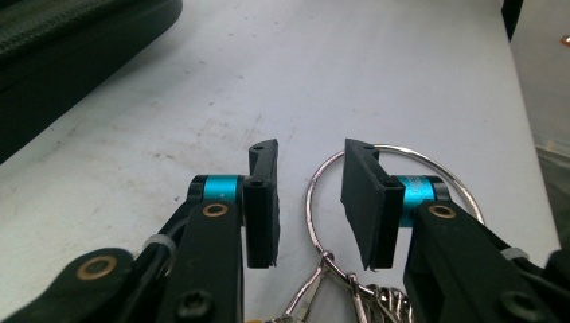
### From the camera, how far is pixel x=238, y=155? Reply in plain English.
Pixel x=238, y=155 sits about 16 centimetres away.

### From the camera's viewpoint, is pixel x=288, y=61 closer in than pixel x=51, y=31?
no

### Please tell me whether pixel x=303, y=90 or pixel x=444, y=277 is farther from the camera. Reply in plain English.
Pixel x=303, y=90 sits farther back.

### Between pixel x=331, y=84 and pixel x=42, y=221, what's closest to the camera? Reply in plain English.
Closer: pixel x=42, y=221

